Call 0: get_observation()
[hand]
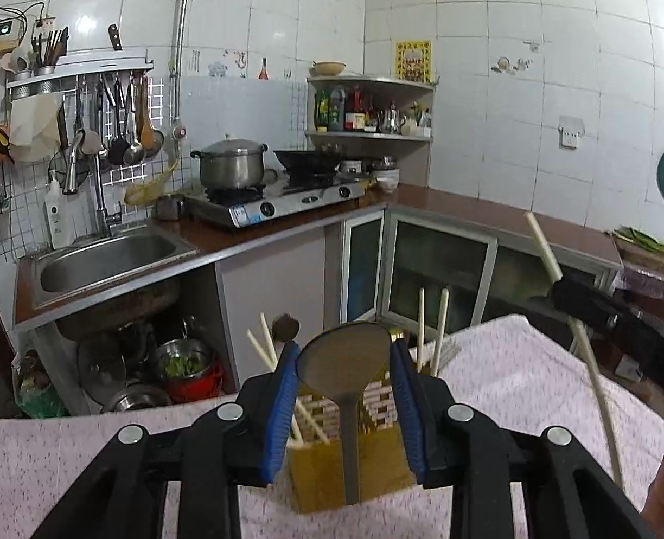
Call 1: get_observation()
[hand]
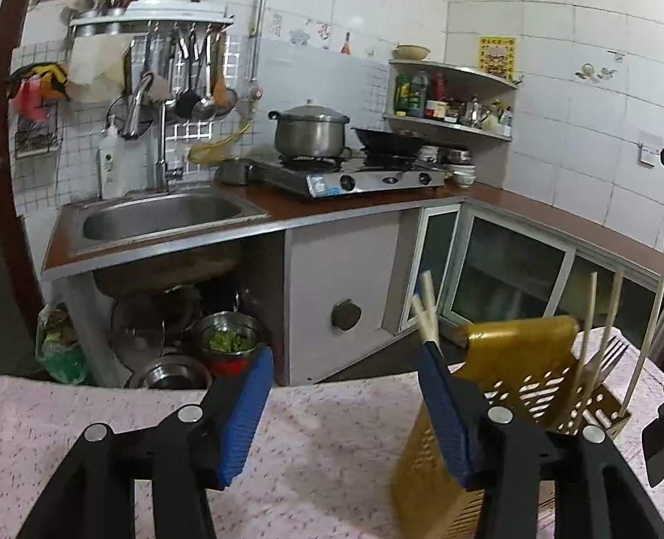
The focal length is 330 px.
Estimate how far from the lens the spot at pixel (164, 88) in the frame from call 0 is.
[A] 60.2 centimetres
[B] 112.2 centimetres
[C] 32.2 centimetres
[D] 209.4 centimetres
B
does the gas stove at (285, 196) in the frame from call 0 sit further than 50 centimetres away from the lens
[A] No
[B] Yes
B
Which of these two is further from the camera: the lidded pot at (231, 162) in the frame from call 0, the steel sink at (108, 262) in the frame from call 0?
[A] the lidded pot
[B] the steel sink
A
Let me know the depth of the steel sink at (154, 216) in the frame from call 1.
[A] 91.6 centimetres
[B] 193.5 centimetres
A
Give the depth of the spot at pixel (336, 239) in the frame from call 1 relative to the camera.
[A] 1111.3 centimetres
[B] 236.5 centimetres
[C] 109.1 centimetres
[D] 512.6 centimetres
C
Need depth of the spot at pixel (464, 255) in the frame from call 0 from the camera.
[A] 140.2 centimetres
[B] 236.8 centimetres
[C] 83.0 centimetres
A
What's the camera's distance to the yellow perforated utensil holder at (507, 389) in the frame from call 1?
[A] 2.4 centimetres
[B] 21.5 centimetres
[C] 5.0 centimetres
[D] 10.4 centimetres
B
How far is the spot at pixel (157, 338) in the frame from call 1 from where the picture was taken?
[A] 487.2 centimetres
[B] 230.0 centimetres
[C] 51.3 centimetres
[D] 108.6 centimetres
D
